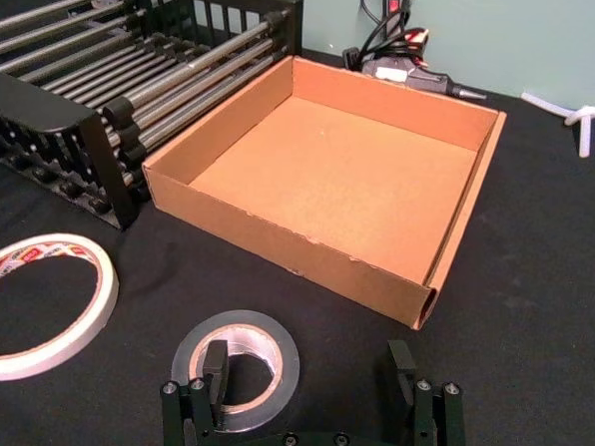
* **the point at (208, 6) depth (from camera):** 0.404 m
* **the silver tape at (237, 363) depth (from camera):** 0.207 m
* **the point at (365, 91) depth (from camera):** 0.363 m
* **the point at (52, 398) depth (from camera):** 0.191 m
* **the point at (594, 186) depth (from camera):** 0.315 m
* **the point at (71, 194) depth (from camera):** 0.285 m
